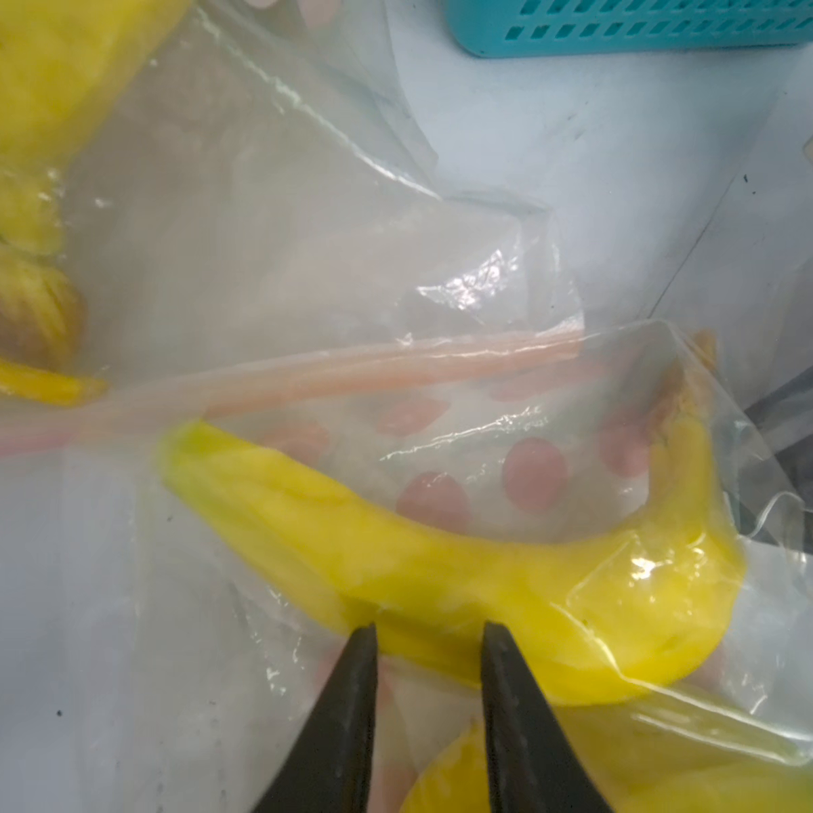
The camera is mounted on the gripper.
To grab the bagged banana at (15, 173), do I steer left or right?
Answer: Left.
What three-part shift, in the hand's frame, reaches the teal basket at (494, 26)? Don't use digits.
Answer: One inch to the right, five inches up and six inches forward.
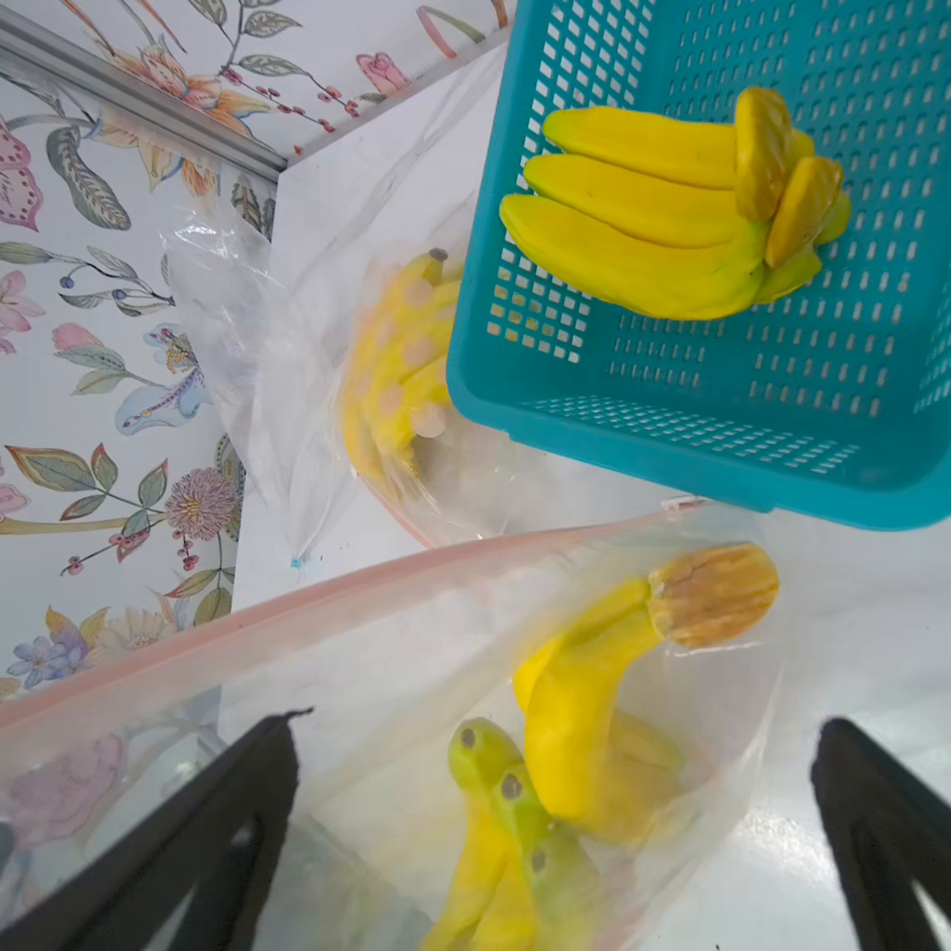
To grab the banana at (664, 282), do I steer left or right?
Answer: Right.
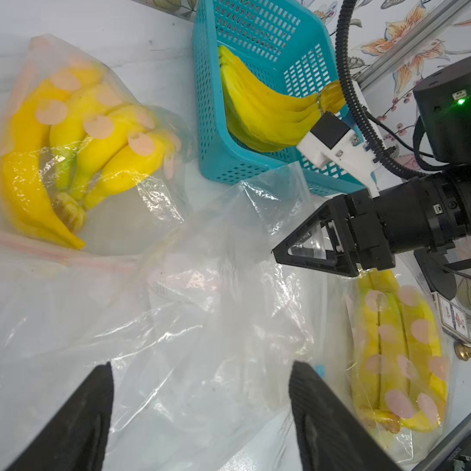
To grab the banana at (108, 129), do I steer left or right?
Answer: Left.
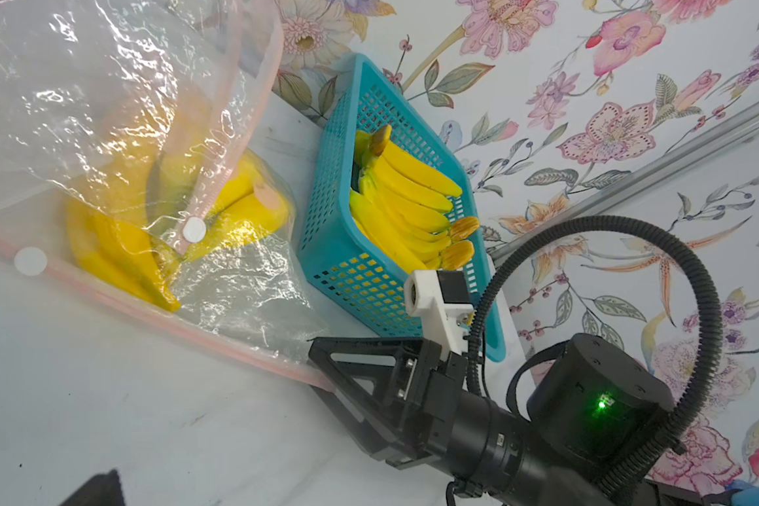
To grab the teal basket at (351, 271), do I steer left or right?
Answer: Right.
